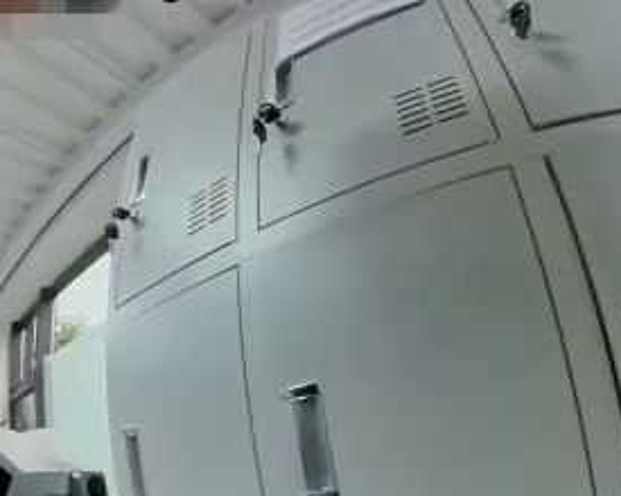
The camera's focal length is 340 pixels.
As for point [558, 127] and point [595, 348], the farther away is point [558, 127].
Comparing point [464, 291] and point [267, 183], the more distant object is point [267, 183].
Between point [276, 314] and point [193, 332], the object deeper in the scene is point [193, 332].
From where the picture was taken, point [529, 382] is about 8 inches away.
